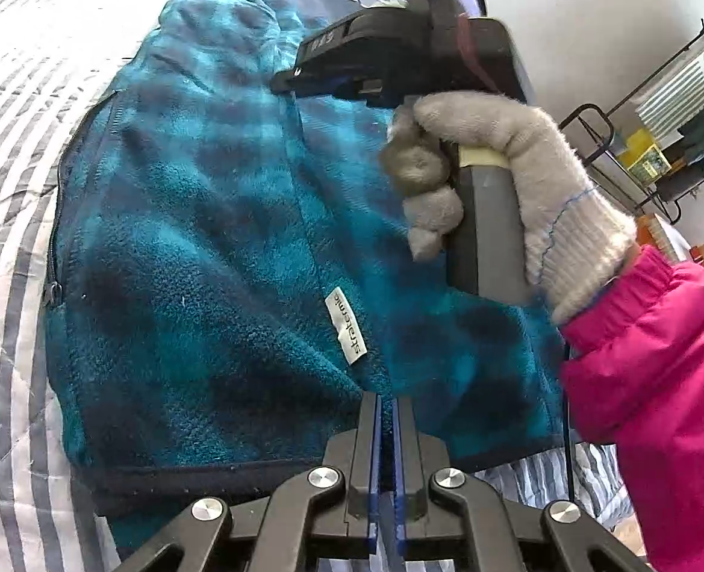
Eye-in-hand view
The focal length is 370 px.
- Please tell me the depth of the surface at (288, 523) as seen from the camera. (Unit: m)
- ~0.062 m
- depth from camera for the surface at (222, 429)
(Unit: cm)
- ~14.3 cm
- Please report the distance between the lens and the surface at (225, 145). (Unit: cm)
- ~21.8 cm
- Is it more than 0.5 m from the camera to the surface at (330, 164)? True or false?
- false
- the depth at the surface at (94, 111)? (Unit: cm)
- ~19.1 cm
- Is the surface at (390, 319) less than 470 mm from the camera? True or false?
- true
